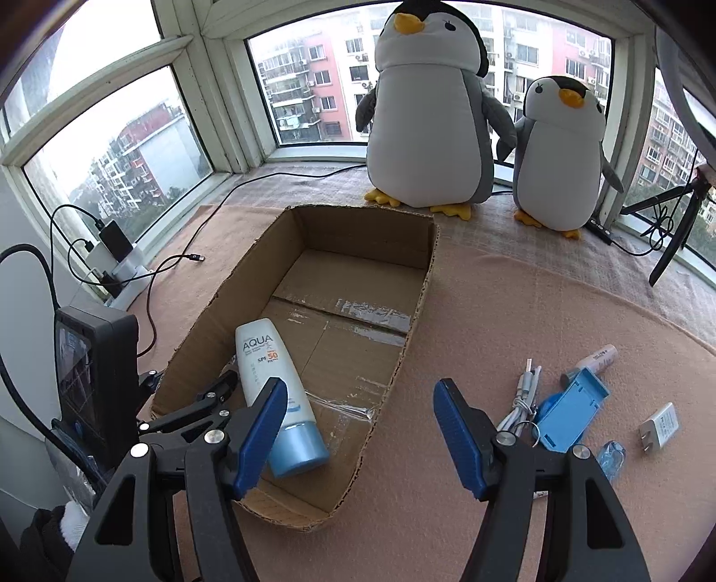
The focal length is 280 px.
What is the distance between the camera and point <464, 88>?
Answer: 8.5 inches
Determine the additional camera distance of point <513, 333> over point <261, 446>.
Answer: 5.8 inches
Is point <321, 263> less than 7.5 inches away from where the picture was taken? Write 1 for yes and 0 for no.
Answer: 0
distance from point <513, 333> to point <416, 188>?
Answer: 8.4 inches
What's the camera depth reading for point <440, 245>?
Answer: 12.1 inches
